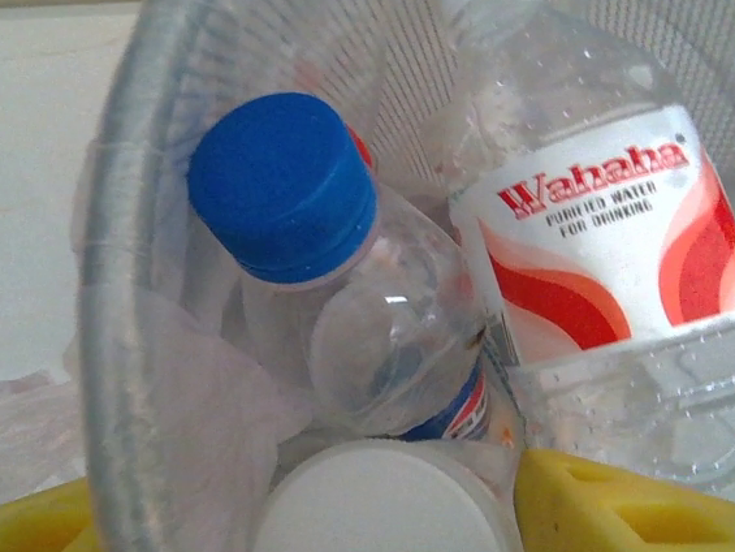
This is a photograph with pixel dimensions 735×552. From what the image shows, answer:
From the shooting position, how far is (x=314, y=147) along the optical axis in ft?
0.277

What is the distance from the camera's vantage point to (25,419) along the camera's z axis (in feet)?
0.930

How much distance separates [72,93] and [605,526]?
397 mm

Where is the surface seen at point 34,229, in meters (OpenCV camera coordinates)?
(-0.210, -0.029, 0.314)

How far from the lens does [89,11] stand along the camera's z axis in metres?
0.365

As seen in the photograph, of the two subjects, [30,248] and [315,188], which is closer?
[315,188]

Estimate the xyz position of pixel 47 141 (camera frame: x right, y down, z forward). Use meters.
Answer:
(-0.212, -0.089, 0.331)

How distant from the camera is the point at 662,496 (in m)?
0.072

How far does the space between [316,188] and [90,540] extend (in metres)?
0.058

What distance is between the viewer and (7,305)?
0.298 m

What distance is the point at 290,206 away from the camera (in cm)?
8.1

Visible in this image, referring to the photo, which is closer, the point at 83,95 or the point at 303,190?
the point at 303,190

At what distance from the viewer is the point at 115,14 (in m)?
0.369

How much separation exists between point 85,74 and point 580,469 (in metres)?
0.394

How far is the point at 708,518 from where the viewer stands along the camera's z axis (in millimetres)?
67
